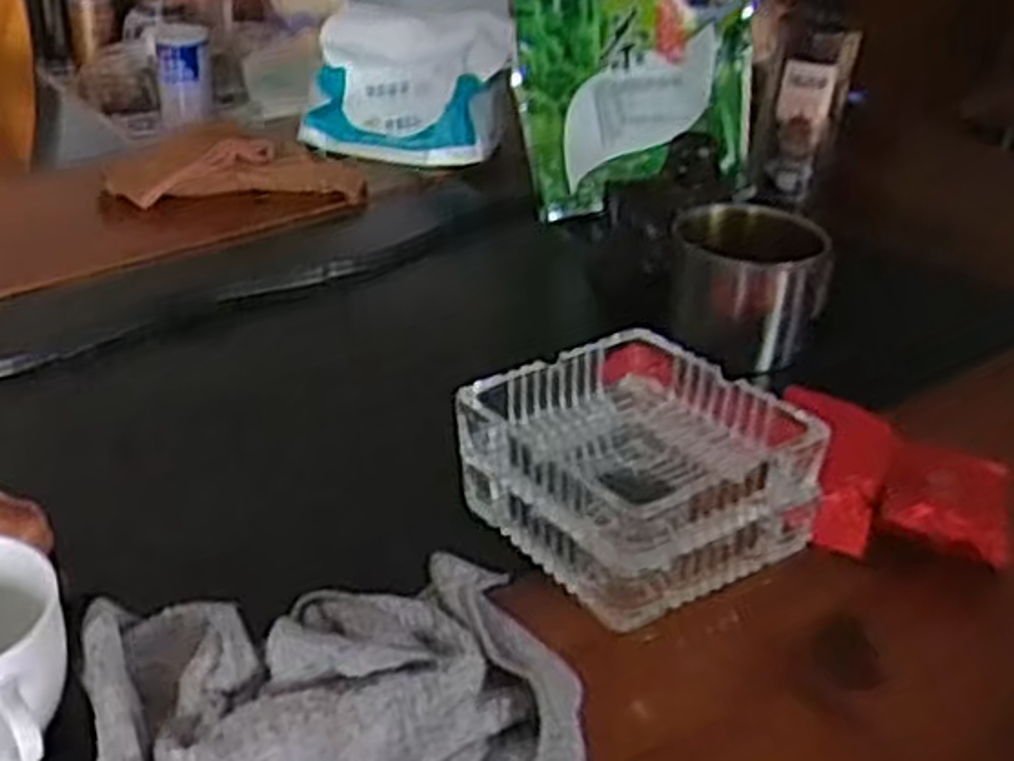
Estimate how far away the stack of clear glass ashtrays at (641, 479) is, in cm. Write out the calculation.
Edges: (458, 447), (829, 447)
Physical size ≈ 16.9 cm
Size in the image = 829 − 458 = 371 px
Focal length ≈ 1220 px
Depth = focal length × physical size / size in the image = 1220 × 16.9 / 371 = 55.6 cm
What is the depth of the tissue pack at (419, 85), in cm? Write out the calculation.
Edges: (310, 85), (503, 85)
Physical size ≈ 15.4 cm
Size in the image = 503 − 310 = 193 px
Depth = focal length × physical size / size in the image = 1220 × 15.4 / 193 = 97.3 cm
